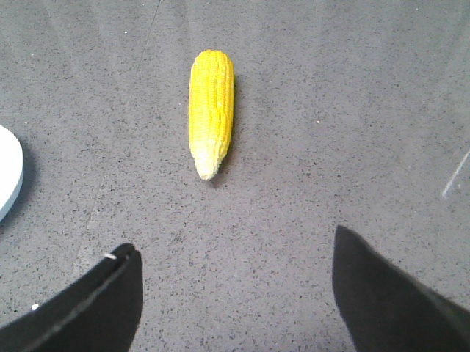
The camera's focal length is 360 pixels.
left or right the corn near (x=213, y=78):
left
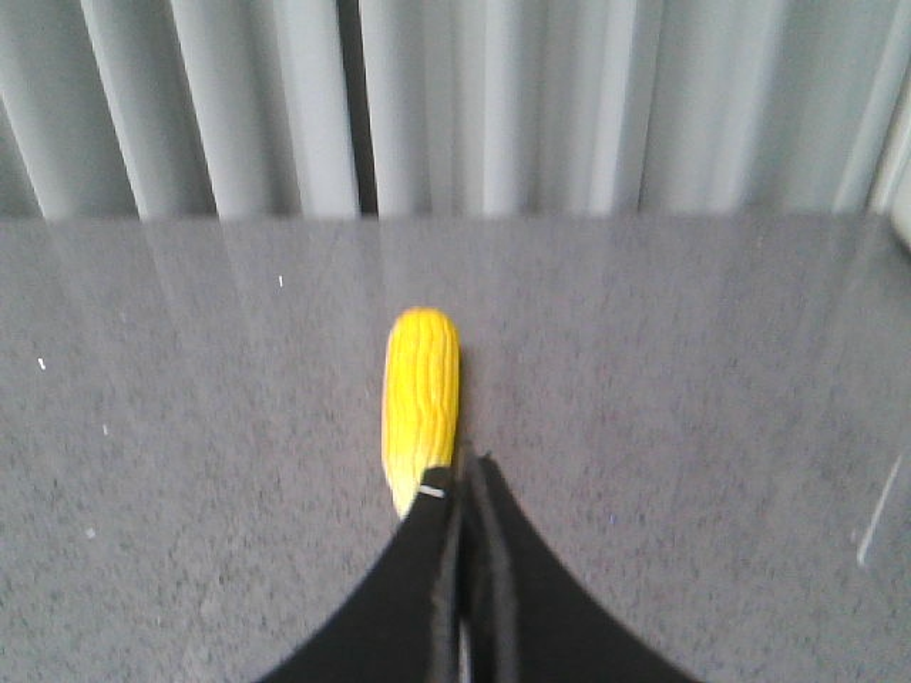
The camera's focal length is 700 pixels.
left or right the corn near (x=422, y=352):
left
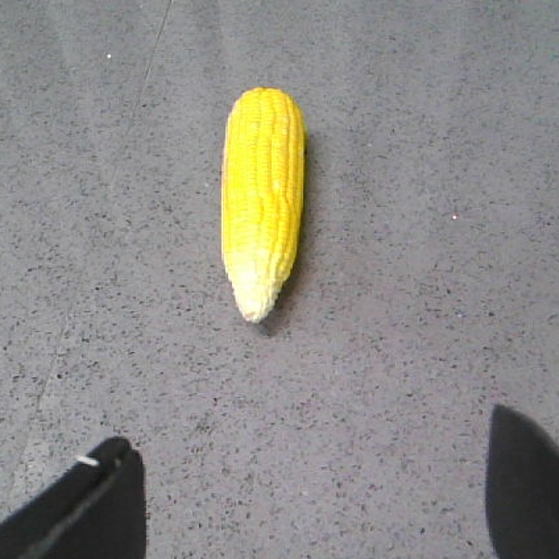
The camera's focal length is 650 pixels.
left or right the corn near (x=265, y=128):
left
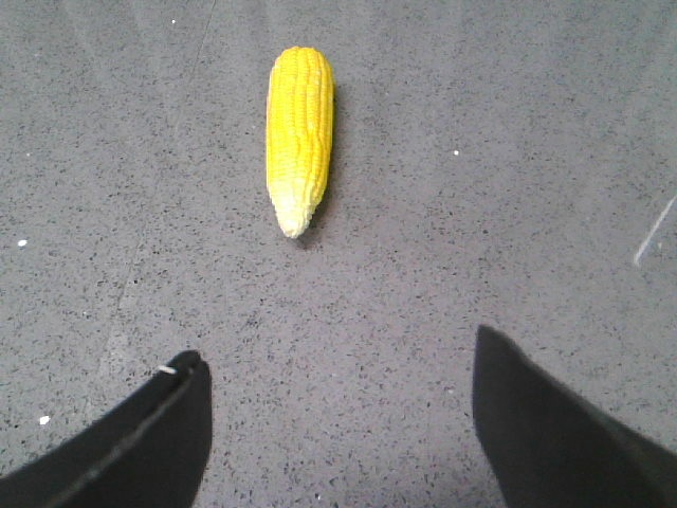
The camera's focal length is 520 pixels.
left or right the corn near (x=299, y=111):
left
